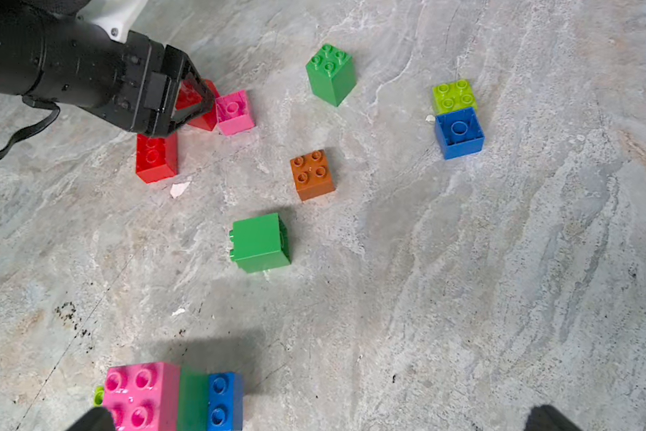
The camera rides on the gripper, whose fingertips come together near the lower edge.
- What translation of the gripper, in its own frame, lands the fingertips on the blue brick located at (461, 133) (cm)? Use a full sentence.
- The TCP reaches the blue brick located at (461, 133) after a tool-frame translation of 12.7 centimetres to the right, 2.8 centimetres down and 27.9 centimetres forward.
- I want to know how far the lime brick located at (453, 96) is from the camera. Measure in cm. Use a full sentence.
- The distance between the lens and the lime brick located at (453, 96) is 37.7 centimetres.
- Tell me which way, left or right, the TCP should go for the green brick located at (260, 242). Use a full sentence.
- To line up with the green brick located at (260, 242), the gripper must shift left.
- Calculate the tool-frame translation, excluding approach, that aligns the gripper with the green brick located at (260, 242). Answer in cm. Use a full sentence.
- In the gripper's own frame, pointing the fingers straight at the green brick located at (260, 242) calls for a shift of 4.2 centimetres to the left and 9.2 centimetres down.
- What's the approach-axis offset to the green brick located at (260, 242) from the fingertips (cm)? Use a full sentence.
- Along where the gripper points, the separation between its tips and the green brick located at (260, 242) is 21.7 centimetres.
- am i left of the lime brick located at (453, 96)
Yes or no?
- yes
